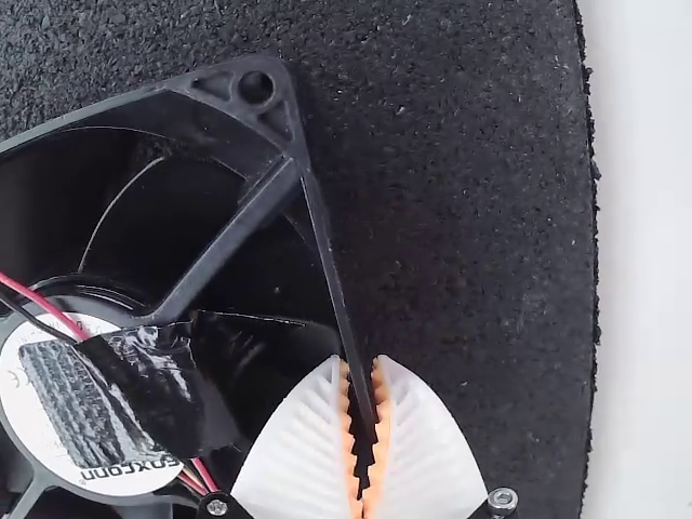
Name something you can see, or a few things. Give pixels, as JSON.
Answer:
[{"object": "cooling fan", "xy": [163, 271]}]

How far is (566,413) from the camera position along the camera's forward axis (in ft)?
0.480

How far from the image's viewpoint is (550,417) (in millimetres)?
146
